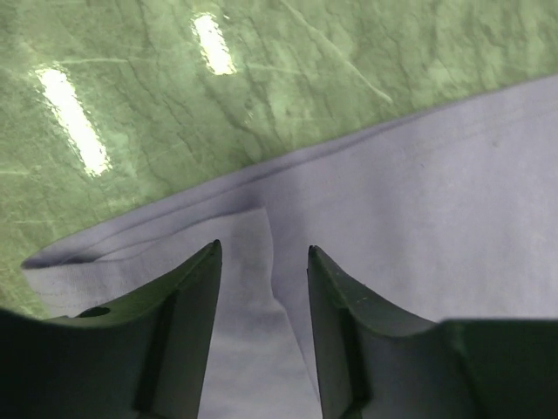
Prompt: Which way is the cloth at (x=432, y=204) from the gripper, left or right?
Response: right

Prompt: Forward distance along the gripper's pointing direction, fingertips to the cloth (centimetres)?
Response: 5.0 cm

